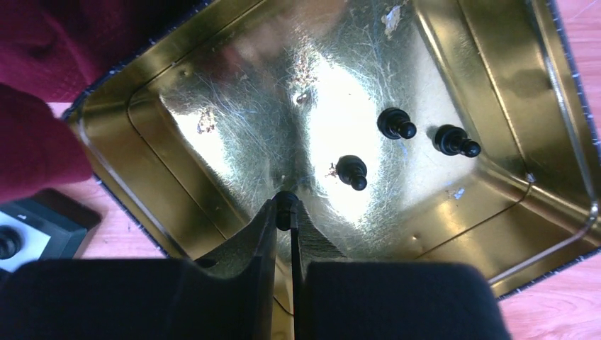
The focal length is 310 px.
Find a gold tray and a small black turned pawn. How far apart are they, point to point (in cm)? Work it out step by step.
Gold tray: pixel (217, 123), depth ~ 15.9 cm
Small black turned pawn: pixel (395, 125), depth ~ 15.1 cm
Gap across the image ~ 9.0 cm
Depth gap = 15.9 - 15.1 = 0.8 cm
Straight-line distance = sqrt(gap across the image**2 + depth gap**2) = sqrt(9.0**2 + 0.8**2) = 9.0 cm
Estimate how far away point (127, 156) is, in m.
0.14
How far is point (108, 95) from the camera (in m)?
0.13
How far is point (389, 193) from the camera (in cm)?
17.6
